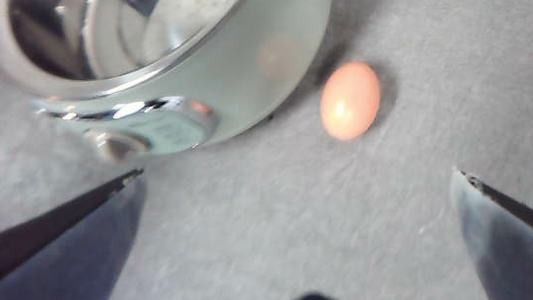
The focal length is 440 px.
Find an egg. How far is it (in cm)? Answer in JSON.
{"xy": [350, 100], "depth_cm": 31.5}
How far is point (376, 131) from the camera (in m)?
0.34
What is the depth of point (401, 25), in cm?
36.4
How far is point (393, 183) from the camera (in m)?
0.32
